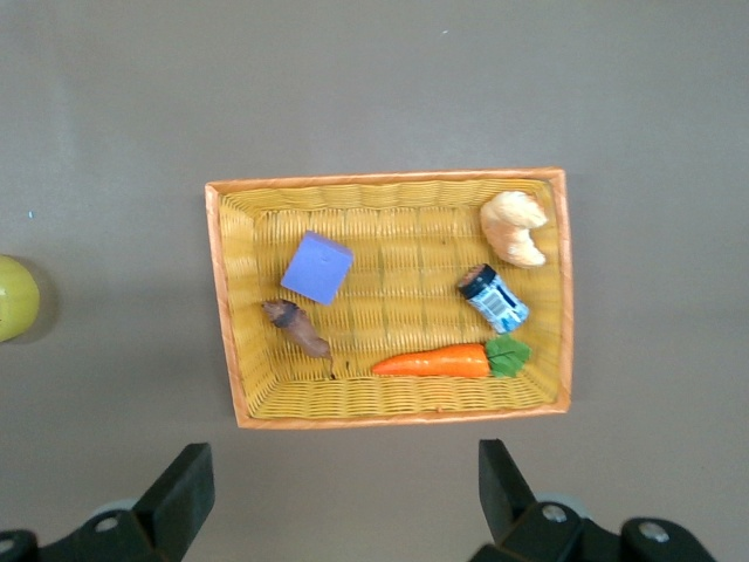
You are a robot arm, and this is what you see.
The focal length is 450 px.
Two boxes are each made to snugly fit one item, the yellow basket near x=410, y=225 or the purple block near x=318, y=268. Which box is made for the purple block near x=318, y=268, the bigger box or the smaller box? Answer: the smaller box
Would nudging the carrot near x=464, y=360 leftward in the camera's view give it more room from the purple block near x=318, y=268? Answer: no
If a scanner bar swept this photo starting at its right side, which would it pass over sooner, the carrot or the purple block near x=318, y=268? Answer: the carrot
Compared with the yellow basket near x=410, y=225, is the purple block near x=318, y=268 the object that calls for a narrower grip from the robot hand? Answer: yes
